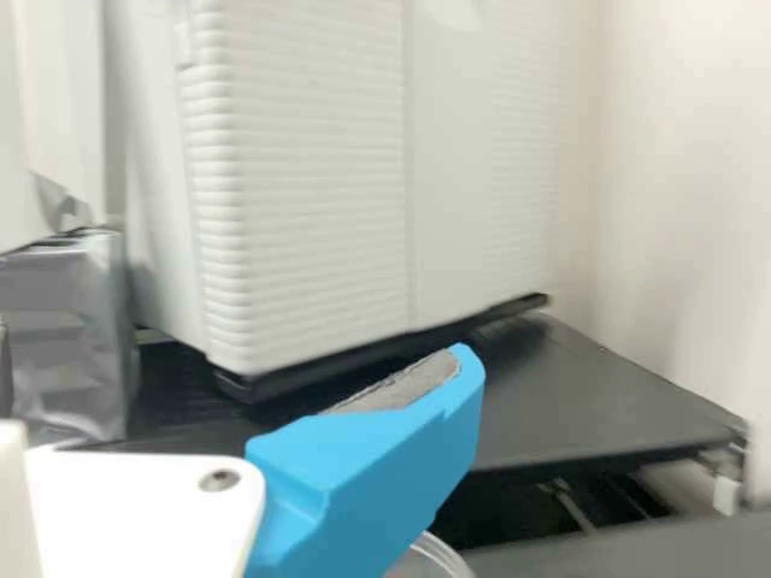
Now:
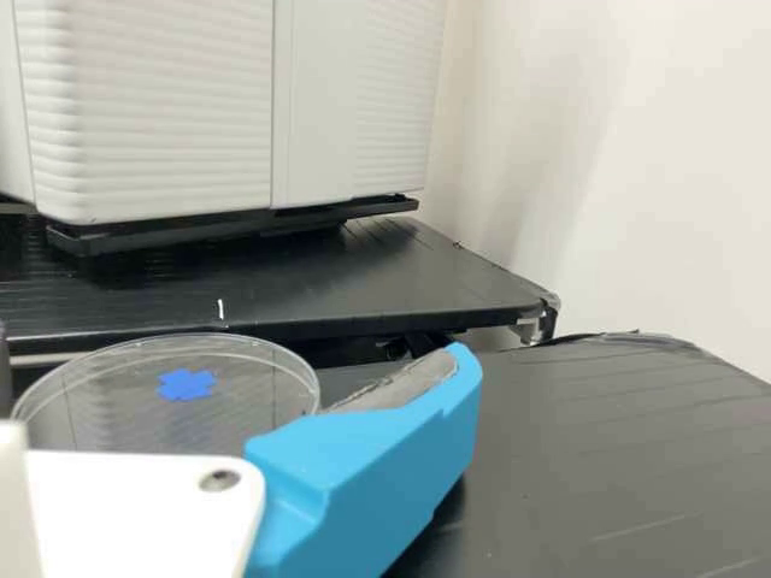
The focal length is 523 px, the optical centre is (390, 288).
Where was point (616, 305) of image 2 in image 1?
out of view
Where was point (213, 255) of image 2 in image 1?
[357, 380]
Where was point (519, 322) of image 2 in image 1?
[705, 455]
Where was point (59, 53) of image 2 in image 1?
[232, 229]
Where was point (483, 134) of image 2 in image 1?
[616, 226]
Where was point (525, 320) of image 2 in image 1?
[713, 455]
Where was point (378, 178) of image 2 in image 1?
[509, 284]
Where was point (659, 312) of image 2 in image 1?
out of view
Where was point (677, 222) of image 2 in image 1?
out of view
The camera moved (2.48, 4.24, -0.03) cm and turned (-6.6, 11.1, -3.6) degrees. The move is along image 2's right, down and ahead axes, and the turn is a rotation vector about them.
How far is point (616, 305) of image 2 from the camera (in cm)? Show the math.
In image 1: out of view, so can't triangulate
Estimated depth: about 35.5 cm
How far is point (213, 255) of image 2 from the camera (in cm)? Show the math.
In image 1: (357, 380)
Lens distortion: small
With the camera's turn undone = (357, 380) rotated by (6.6, -11.1, 3.6) degrees = (250, 315)
Parallax in y = 315 - 255 = 60 px
Pixels from centre = 315 - 288 = 27 px
Depth = (focal length * move down - pixels from centre * move ahead) / parallax = (523 * 4.24 - 27 * (-0.03)) / 60 = (2217.52 - (-0.81)) / 60 = 2218.33 / 60 = 37.0 cm
